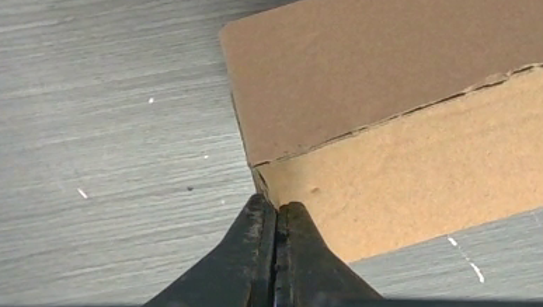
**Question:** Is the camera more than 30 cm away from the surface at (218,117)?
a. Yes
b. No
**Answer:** a

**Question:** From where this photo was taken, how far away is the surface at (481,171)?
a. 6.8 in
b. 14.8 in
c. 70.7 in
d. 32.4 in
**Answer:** a

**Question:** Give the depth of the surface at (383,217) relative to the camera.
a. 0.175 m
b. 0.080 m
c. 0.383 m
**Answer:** a

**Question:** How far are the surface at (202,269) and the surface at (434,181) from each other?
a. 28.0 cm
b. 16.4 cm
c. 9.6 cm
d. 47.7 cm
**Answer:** c

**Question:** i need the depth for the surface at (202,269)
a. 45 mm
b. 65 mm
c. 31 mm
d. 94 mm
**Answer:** d

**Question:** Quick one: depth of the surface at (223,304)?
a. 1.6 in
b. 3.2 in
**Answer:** b

